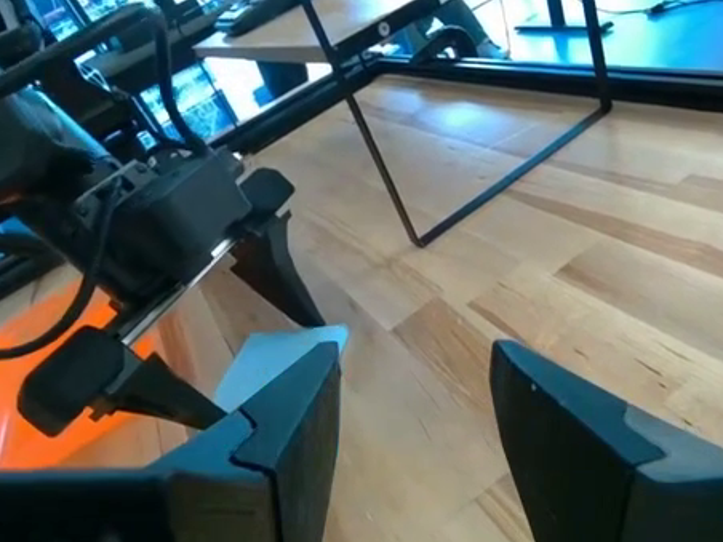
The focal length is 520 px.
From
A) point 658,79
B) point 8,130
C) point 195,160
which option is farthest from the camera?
point 658,79

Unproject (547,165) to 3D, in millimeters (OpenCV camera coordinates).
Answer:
(143, -81, 393)

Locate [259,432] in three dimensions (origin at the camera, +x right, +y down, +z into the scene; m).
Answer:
(-0.013, 0.021, 0.066)

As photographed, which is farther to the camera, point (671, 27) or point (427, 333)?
point (671, 27)

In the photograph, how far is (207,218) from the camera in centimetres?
26.8

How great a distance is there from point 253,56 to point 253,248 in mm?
203

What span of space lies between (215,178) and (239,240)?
0.135ft

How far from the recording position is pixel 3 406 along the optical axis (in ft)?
1.33

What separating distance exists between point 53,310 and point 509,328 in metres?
0.43

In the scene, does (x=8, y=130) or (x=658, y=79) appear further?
(x=658, y=79)

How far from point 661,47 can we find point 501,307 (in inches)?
113.94

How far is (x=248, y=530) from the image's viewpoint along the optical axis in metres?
0.05

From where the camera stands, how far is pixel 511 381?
0.09 m

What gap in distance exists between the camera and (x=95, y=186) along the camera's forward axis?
0.813 ft

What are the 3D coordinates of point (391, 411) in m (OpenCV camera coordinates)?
(0.015, 0.073, 0.270)

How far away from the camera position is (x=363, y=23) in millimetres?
307

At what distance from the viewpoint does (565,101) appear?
1.523 ft

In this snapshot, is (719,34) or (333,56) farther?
(719,34)

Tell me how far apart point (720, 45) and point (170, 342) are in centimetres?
286.0

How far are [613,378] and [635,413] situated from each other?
182mm

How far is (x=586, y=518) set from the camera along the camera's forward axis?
0.07 m

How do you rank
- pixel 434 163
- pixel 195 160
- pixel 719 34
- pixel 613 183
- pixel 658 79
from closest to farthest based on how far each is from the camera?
pixel 195 160 < pixel 613 183 < pixel 658 79 < pixel 434 163 < pixel 719 34

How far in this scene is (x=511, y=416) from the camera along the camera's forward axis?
0.304ft
